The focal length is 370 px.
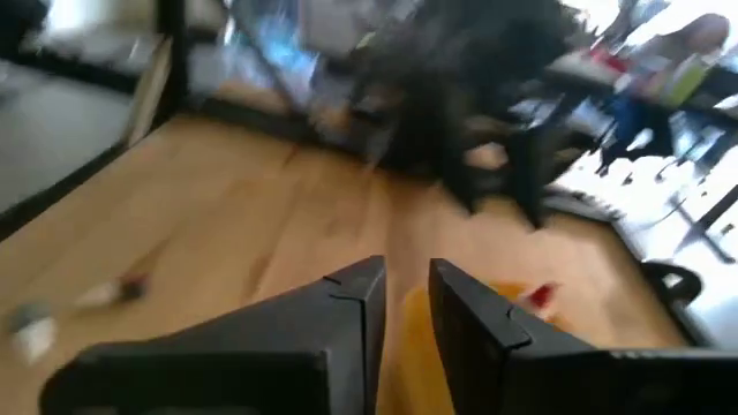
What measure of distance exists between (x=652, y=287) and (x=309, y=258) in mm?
470

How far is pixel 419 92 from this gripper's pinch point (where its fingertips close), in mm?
145

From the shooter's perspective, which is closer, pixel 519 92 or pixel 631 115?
pixel 519 92

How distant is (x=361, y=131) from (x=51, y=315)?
0.458 metres

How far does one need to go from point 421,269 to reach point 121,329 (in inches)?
11.66

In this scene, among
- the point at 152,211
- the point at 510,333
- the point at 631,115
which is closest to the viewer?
the point at 510,333

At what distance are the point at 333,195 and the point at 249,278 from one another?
181 millimetres

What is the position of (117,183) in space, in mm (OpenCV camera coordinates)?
(-298, -28, 426)

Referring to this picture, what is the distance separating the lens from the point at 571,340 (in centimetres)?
6.1

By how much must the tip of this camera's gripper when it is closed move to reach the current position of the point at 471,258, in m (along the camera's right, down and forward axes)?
(0.111, 0.046, 0.367)

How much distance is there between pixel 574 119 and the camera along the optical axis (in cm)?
26.6

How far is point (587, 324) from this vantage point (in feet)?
1.420

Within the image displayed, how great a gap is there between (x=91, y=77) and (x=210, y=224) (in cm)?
37.8

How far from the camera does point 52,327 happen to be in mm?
285

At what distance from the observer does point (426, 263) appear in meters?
0.449

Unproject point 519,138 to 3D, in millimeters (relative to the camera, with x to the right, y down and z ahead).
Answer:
(97, -47, 253)

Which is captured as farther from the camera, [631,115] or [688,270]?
[631,115]

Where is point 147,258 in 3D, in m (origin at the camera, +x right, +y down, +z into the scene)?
(-0.220, 0.049, 0.356)

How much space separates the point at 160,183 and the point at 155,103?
14.3 centimetres

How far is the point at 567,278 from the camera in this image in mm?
492

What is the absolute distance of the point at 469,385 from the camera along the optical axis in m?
0.073

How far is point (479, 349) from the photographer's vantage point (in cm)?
6.8

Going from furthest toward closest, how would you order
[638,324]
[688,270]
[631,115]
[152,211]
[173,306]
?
[631,115] → [688,270] → [638,324] → [152,211] → [173,306]

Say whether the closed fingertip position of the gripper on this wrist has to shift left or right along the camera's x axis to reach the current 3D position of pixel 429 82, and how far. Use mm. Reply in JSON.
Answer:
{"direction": "right", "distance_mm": 21}

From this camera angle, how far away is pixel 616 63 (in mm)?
2001

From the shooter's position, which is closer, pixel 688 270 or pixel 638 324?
pixel 638 324

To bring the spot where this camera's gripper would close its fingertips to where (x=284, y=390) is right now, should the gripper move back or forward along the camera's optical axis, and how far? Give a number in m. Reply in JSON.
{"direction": "back", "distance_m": 0.073}
